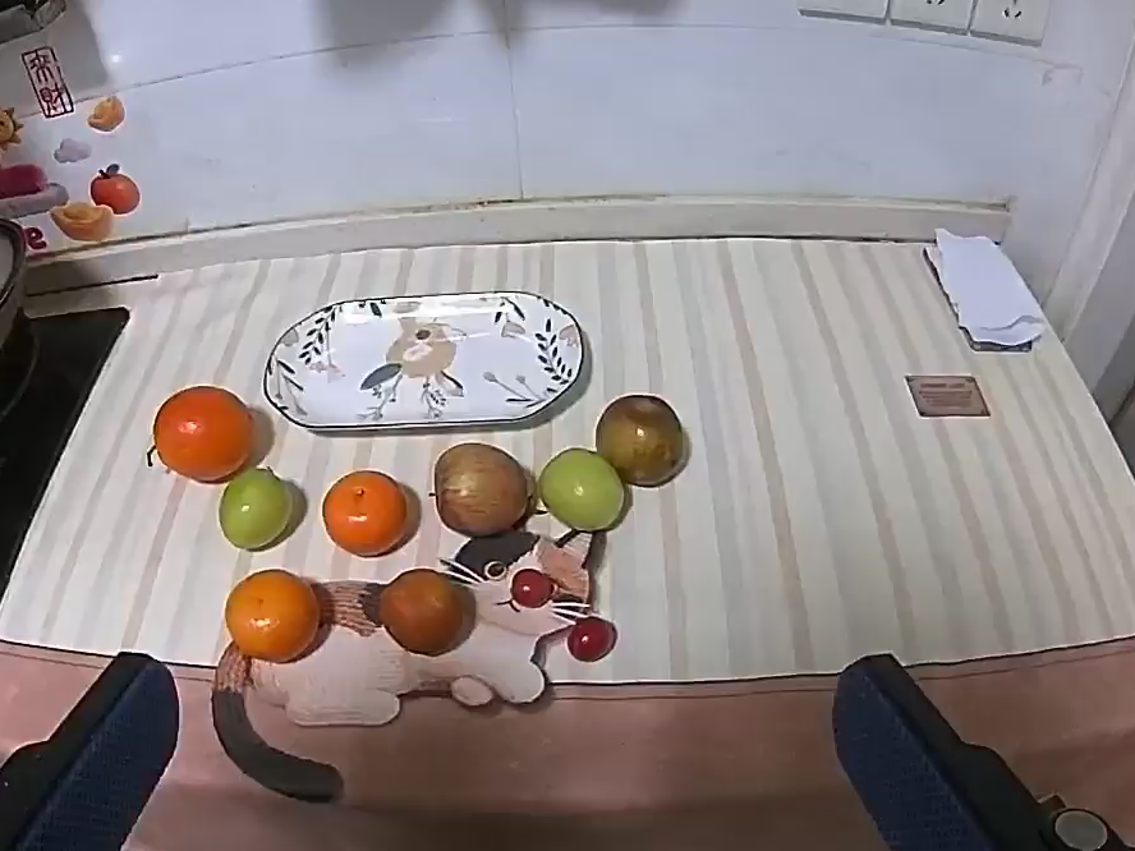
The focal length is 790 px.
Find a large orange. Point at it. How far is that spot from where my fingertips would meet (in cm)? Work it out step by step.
Where the fingertips would meet: at (511, 649), depth ≈ 12.9 cm
Large orange: at (201, 427), depth ≈ 59.9 cm
Forward = object depth - fingertip depth = 59.9 - 12.9 = 47.0 cm
Right of the fingertips ≈ -24.2 cm
Down from the fingertips ≈ -4.0 cm
Distance = √(forward² + right² + down²) = √(47.0² + (-24.2)² + (-4.0)²) = 53.0 cm
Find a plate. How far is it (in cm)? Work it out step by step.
Position in the image: (456, 358)
Edges: (267, 367), (585, 356)
Size in the image = √((585 - 267)² + (367 - 356)²) = 318 px
Actual size ≈ 28.1 cm
Depth = focal length · actual size / size in the image = 790 · 28.1 / 318 = 69.8 cm
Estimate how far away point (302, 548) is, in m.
0.585
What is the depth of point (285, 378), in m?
0.681
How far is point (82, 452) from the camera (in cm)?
67.0
